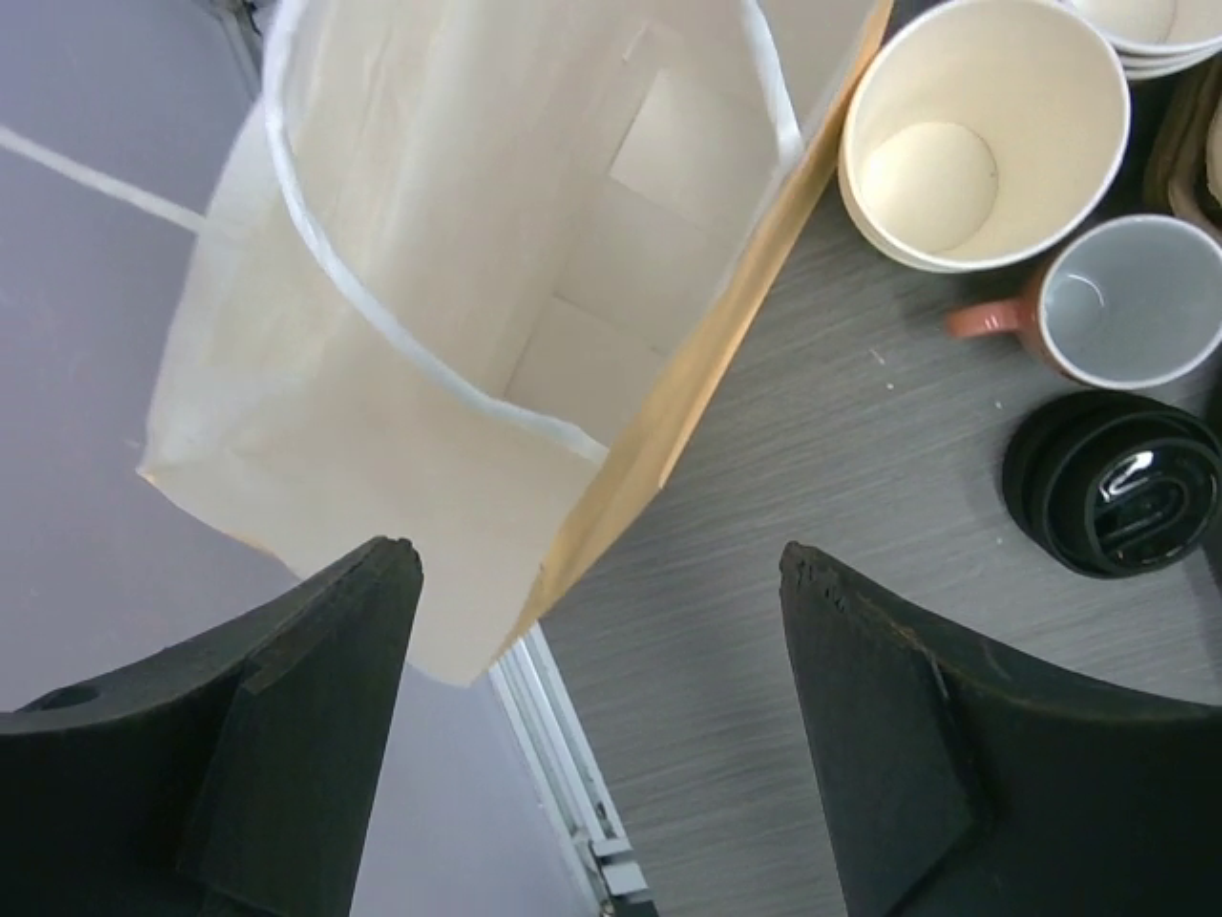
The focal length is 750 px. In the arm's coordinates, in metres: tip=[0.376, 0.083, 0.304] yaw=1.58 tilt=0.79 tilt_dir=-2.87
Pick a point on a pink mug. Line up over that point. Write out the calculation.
Pink mug: pixel (1121, 314)
Where the gripper would land: (731, 436)
Gap right in the image ≈ 0.180 m
Gap up in the image ≈ 0.063 m
Image right, in the arm's axes = (cos(yaw), sin(yaw)) = (cos(1.58), sin(1.58)) = (-0.009, 1.000)
Image up, in the arm's axes = (-sin(yaw), cos(yaw)) = (-1.000, -0.009)
Move = gap right × image right + gap up × image up = 0.180 × (-0.009, 1.000) + 0.063 × (-1.000, -0.009) = (-0.065, 0.179) m
Goal = tip + move = (0.376, 0.083) + (-0.065, 0.179) = (0.311, 0.262) m
Length of the move = √((-0.065)² + 0.179²) = 0.190 m
Lined up to begin with (within 0.02 m)? 0.190 ≥ 0.02, so no
